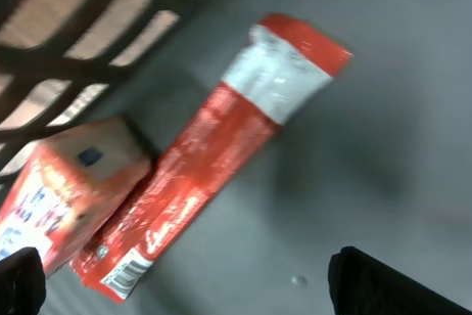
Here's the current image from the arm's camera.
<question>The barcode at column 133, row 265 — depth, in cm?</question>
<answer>Roughly 15.4cm.</answer>
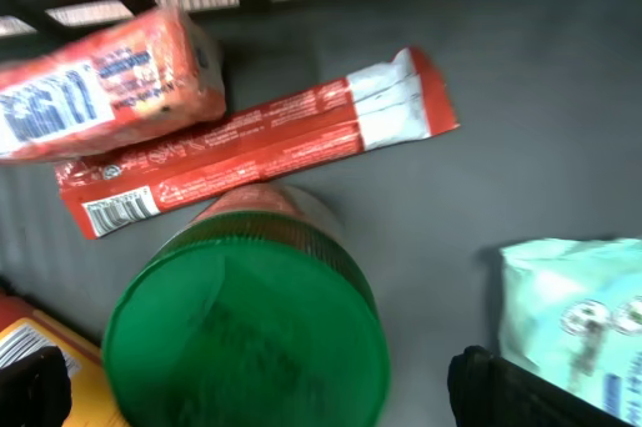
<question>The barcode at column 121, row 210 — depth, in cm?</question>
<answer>Roughly 16.2cm.</answer>
